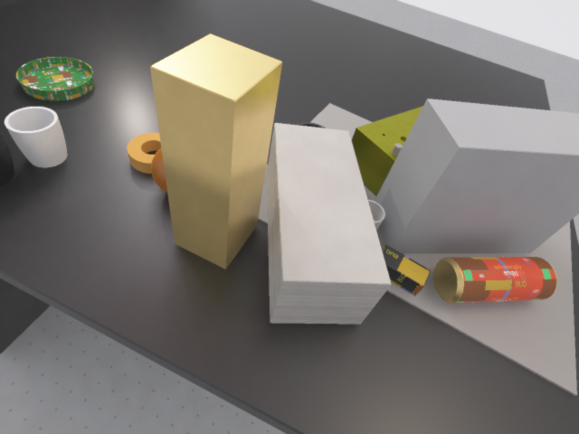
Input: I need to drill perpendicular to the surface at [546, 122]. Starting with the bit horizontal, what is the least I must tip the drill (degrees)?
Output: 90
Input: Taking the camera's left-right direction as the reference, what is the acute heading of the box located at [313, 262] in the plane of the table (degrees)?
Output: 87
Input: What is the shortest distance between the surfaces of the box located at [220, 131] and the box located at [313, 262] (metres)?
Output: 0.013
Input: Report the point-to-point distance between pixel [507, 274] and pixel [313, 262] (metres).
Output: 0.242
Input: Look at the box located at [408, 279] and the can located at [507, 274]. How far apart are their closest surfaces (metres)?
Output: 0.010
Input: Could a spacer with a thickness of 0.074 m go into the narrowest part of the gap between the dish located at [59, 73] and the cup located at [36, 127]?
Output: yes
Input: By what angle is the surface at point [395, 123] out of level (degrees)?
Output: 0
